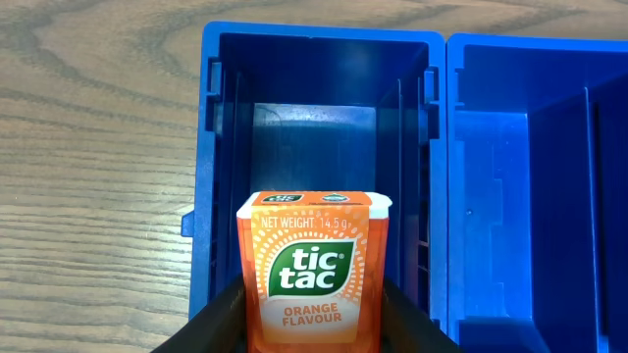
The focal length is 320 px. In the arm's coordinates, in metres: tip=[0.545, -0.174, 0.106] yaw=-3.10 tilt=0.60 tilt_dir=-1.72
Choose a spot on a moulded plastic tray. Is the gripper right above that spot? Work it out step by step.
Moulded plastic tray: at (324, 38)
Where the gripper would land: (307, 294)
Offset right in the image ≈ 0.006 m
Offset up in the image ≈ 0.095 m
Image right, in the arm's axes = (cos(yaw), sin(yaw)) = (cos(-3.10), sin(-3.10)) = (-0.999, -0.042)
Image up, in the arm's axes = (-sin(yaw), cos(yaw)) = (0.042, -0.999)
Move = offset right × image right + offset up × image up = 0.006 × (-0.999, -0.042) + 0.095 × (0.042, -0.999) = (-0.002, -0.095) m
Goal = tip + move = (0.545, -0.174) + (-0.002, -0.095) = (0.543, -0.269) m
Distance to move = √((-0.002)² + (-0.095)²) = 0.095 m
Lined up (within 0.02 m)? 0.095 ≥ 0.02, so no
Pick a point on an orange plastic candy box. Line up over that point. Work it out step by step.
Orange plastic candy box: at (314, 265)
Where the gripper would land: (307, 294)
Offset right in the image ≈ -0.001 m
Offset up in the image ≈ 0.012 m
Image right, in the arm's axes = (cos(yaw), sin(yaw)) = (cos(-3.10), sin(-3.10)) = (-0.999, -0.042)
Image up, in the arm's axes = (-sin(yaw), cos(yaw)) = (0.042, -0.999)
Move = offset right × image right + offset up × image up = -0.001 × (-0.999, -0.042) + 0.012 × (0.042, -0.999) = (0.002, -0.012) m
Goal = tip + move = (0.545, -0.174) + (0.002, -0.012) = (0.547, -0.186) m
Distance to move = √(0.002² + (-0.012)²) = 0.012 m
Already lined up (within 0.02 m)? 0.012 < 0.02, so yes
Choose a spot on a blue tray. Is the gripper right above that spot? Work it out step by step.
Blue tray: at (218, 147)
Where the gripper would land: (307, 294)
Offset right in the image ≈ -0.036 m
Offset up in the image ≈ 0.050 m
Image right, in the arm's axes = (cos(yaw), sin(yaw)) = (cos(-3.10), sin(-3.10)) = (-0.999, -0.042)
Image up, in the arm's axes = (-sin(yaw), cos(yaw)) = (0.042, -0.999)
Move = offset right × image right + offset up × image up = -0.036 × (-0.999, -0.042) + 0.050 × (0.042, -0.999) = (0.038, -0.048) m
Goal = tip + move = (0.545, -0.174) + (0.038, -0.048) = (0.583, -0.222) m
Distance to move = √(0.038² + (-0.048)²) = 0.061 m
Lined up (within 0.02 m)? 0.061 ≥ 0.02, so no
